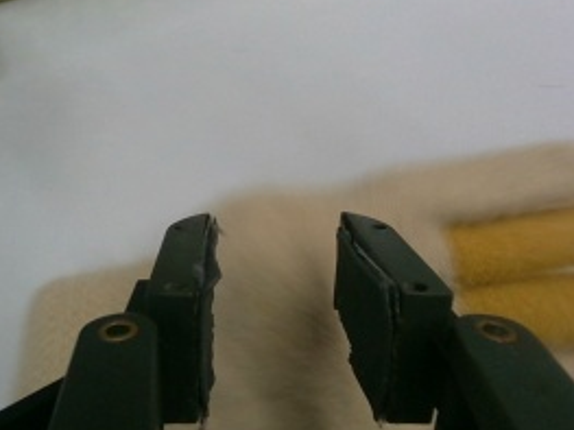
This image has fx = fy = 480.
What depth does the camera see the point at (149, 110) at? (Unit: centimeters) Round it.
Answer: Roughly 21 centimeters
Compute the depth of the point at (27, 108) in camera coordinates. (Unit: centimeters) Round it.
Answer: Roughly 20 centimeters
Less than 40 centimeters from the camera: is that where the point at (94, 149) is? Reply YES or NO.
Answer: YES
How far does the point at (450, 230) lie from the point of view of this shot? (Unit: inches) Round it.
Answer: Roughly 7 inches
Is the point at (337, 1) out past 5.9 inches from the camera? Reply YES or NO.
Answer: YES
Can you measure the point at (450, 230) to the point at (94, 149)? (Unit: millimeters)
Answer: Roughly 143 millimeters
